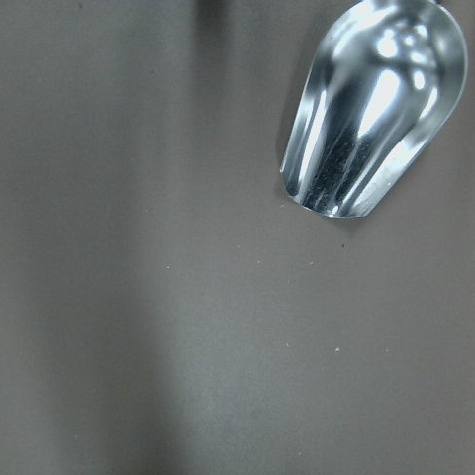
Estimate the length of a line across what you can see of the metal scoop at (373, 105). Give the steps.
Real span ≈ 9.3 cm
Edges: (306, 81), (437, 129)
Span in pixels = √((437 - 306)² + (129 - 81)²) = 140 px
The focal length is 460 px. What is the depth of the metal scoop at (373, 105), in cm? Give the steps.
Depth = focal length · real span / span in pixels = 460 · 9.3 / 140 = 30.6 cm
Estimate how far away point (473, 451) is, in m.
0.36
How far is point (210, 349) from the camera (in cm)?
34.3
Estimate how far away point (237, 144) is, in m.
0.33
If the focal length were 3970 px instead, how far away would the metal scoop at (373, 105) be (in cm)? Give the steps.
Depth = focal length · real span / span in pixels = 3970 · 9.3 / 140 = 263.7 cm
